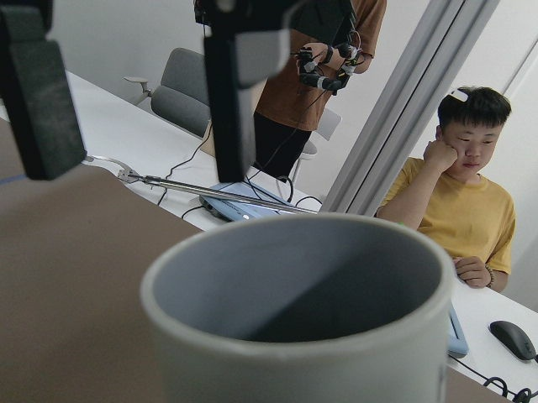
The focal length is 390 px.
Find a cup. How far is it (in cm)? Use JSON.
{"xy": [301, 308], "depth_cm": 15.4}
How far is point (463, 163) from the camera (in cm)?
123.5
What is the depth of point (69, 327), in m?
0.344
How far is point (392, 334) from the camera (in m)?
0.081
